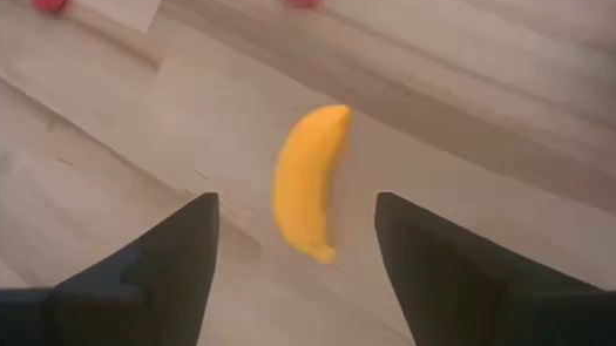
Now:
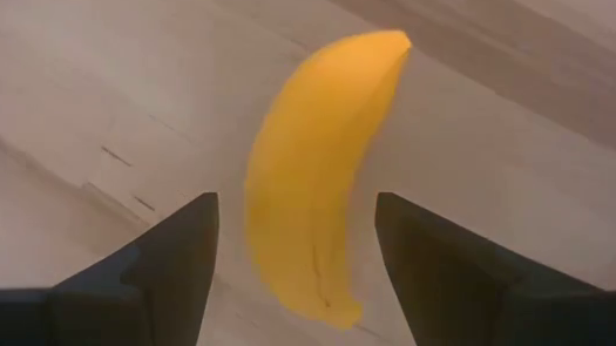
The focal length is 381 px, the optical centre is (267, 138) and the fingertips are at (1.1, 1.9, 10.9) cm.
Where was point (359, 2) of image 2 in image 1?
[335, 92]
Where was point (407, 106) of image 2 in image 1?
[361, 144]
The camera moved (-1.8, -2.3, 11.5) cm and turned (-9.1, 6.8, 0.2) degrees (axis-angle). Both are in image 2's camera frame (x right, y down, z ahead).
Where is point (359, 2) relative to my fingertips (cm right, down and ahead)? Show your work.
In image 1: (335, 92)
Lens distortion: small
With the camera's turn undone = (335, 92) rotated by (9.1, -6.8, -0.2) degrees = (290, 30)
Parallax in x = 290 - 359 = -69 px
Pixels from centre = 290 - 267 = 23 px
Depth = (focal length · move right - pixels from centre · move ahead) / parallax = (381 · (-1.8) - 23 · 11.5) / (-69) = (-685.8 - 264.5) / (-69) = -950.3 / (-69) = 13.8 cm
Right of the camera = (x - centre x) · depth / focal length = (359 - 267) · 13.8 / 381 = 3.3 cm
Down from the camera = (y - centre y) · depth / focal length = (2 - 138) · 13.8 / 381 = -4.9 cm
Offset = (right, down, depth) - fingertips = (3.3, -4.9, 13.8) - (1.1, 1.9, 10.9) = (2.2, -6.8, 2.9) cm
If I closed now, would that point be between the fingertips? no
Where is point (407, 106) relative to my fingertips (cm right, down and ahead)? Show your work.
In image 1: (361, 144)
Lens distortion: small
With the camera's turn undone = (361, 144) rotated by (9.1, -6.8, -0.2) degrees = (315, 83)
Parallax in x = 315 - 407 = -92 px
Pixels from centre = 315 - 267 = 48 px
Depth = (focal length · move right - pixels from centre · move ahead) / parallax = (381 · (-1.8) - 48 · 11.5) / (-92) = (-685.8 - 552) / (-92) = -1237.8 / (-92) = 13.5 cm
Right of the camera = (x - centre x) · depth / focal length = (407 - 267) · 13.5 / 381 = 5.0 cm
Down from the camera = (y - centre y) · depth / focal length = (106 - 138) · 13.5 / 381 = -1.1 cm
Offset = (right, down, depth) - fingertips = (5.0, -1.1, 13.5) - (1.1, 1.9, 10.9) = (3.9, -3.0, 2.6) cm
If I closed now, would that point be between the fingertips? no
